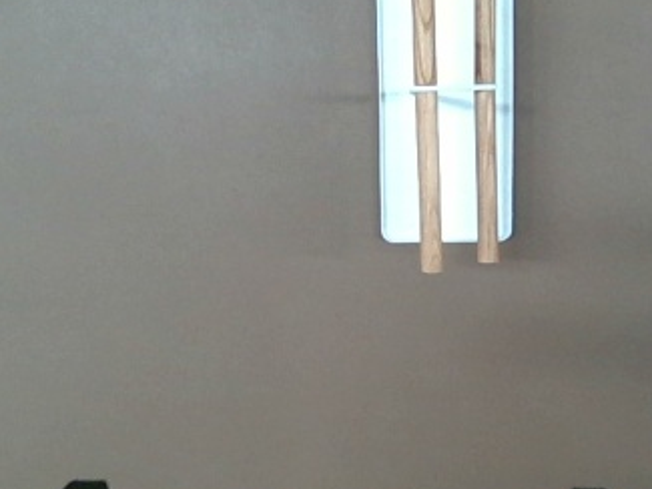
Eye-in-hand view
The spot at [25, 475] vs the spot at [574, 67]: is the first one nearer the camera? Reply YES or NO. NO
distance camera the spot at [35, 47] 0.651 metres
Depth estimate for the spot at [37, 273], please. 0.683 metres
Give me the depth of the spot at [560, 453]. 0.652 metres
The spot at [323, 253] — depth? 0.650 metres
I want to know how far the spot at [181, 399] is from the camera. 0.687 metres
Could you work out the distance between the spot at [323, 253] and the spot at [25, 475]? 0.340 metres
